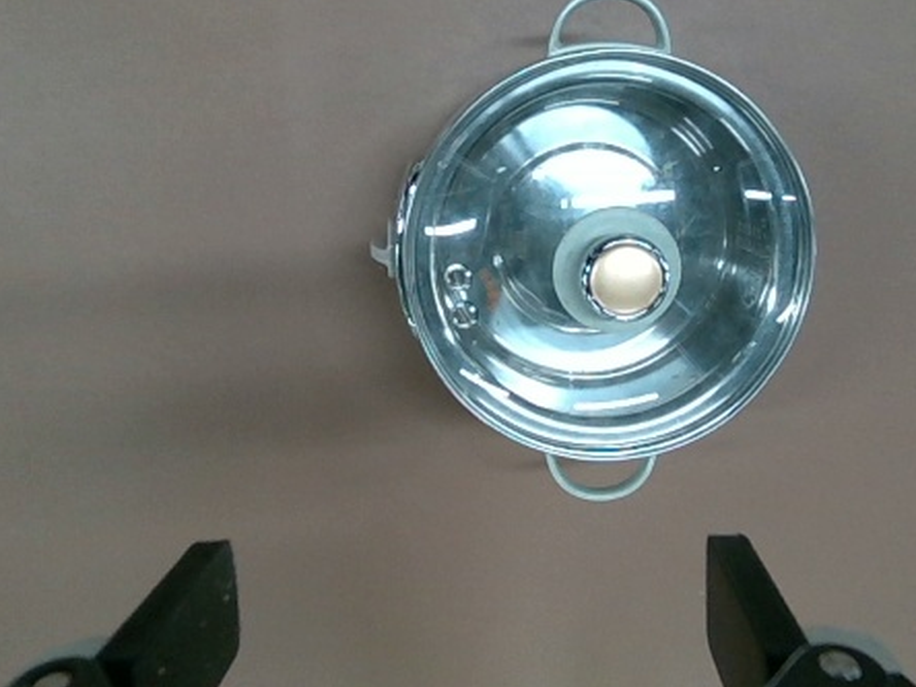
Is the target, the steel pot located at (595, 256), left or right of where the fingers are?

Right.

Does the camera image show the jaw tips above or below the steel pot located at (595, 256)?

Below.

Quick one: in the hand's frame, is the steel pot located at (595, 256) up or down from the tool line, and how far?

Up 0.032 m.

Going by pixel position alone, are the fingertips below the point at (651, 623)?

No.

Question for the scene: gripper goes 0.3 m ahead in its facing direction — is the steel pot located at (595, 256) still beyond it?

No.

